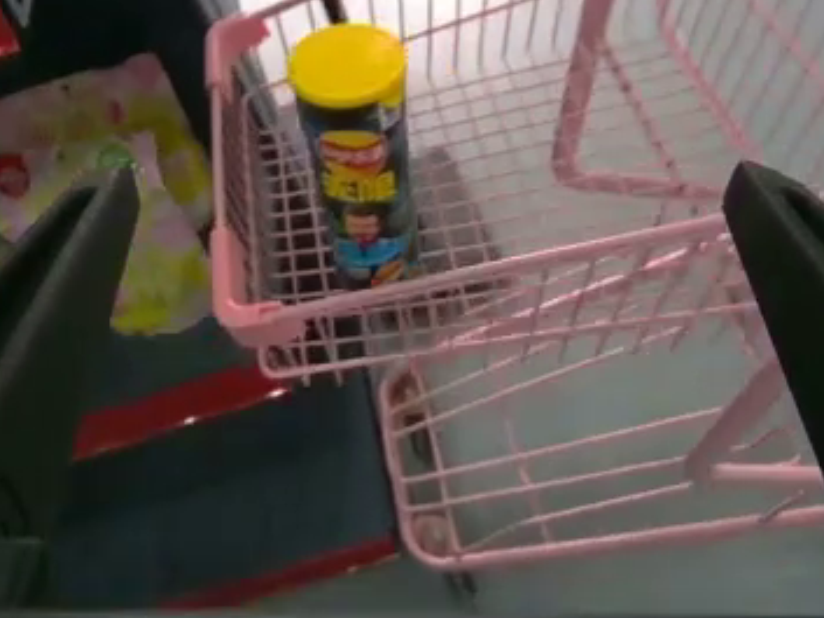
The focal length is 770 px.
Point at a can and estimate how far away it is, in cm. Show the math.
Position in the image: (348, 61)
Edges: (314, 165), (407, 142)
Size in pixels = sqrt((407 - 314)^2 + (165 - 142)^2) = 96 px
True size ≈ 5.8 cm
Depth = focal length * true size / size in pixels = 770 * 5.8 / 96 = 46.5 cm
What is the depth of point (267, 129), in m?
0.681
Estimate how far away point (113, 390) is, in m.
0.705
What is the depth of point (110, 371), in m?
0.716
